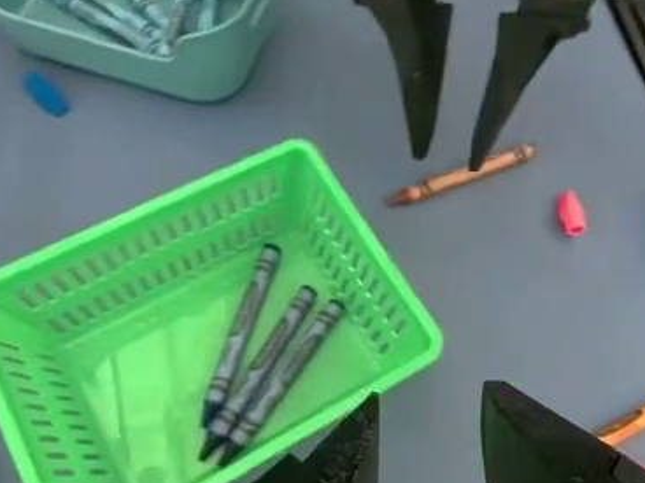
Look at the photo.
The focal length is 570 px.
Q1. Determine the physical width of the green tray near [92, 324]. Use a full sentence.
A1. The real-world width of the green tray near [92, 324] is close to 15.2 cm.

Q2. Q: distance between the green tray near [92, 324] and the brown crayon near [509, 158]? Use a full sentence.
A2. The real-world distance between the green tray near [92, 324] and the brown crayon near [509, 158] is approximately 23.0 cm.

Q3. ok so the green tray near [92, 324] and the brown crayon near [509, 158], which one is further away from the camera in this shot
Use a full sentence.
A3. When the green tray near [92, 324] and the brown crayon near [509, 158] are compared by camera distance, the farther is the brown crayon.

